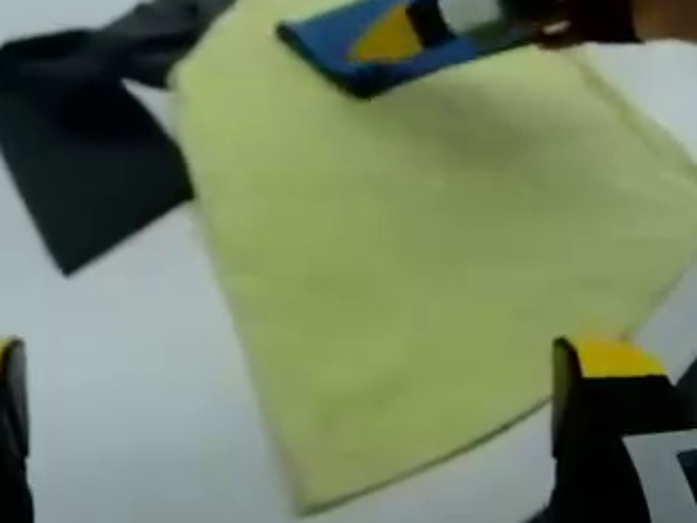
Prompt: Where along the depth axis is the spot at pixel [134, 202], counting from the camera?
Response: 21.0 centimetres

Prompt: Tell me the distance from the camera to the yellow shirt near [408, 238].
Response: 22.4 centimetres

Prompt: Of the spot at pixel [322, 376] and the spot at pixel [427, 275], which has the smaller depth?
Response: the spot at pixel [322, 376]

